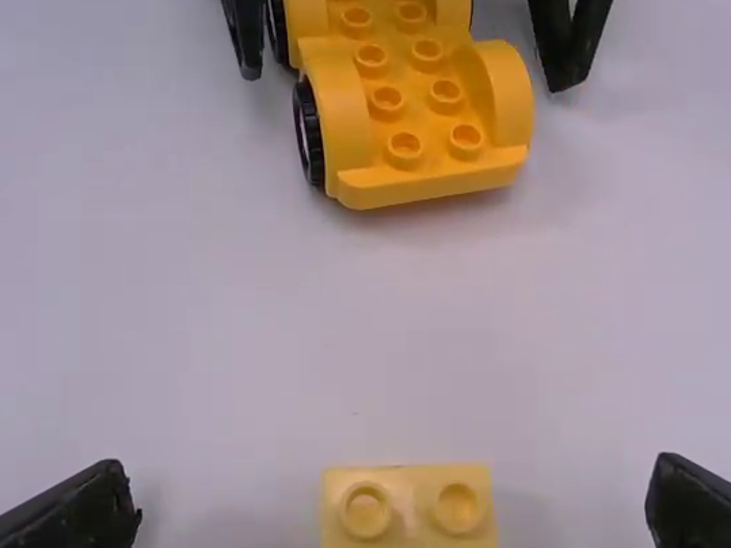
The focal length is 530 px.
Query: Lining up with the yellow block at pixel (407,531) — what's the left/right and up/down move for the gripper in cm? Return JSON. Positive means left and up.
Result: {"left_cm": -0.3, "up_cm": -0.6}
